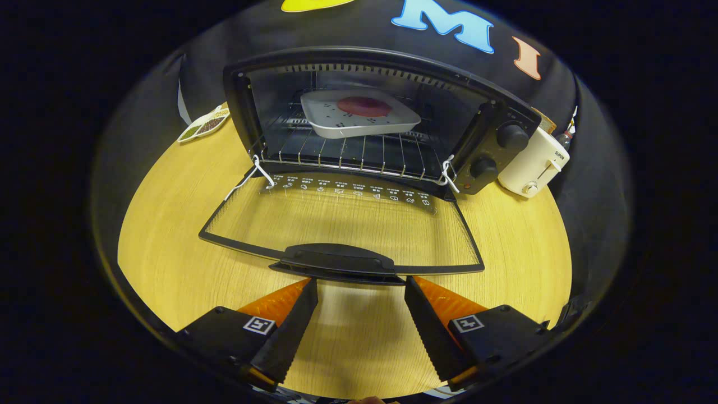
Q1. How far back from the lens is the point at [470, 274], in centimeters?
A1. approximately 17.7 centimeters

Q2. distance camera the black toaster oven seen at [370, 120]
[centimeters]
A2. approximately 20.1 centimeters

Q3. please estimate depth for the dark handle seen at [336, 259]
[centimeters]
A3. approximately 13.2 centimeters

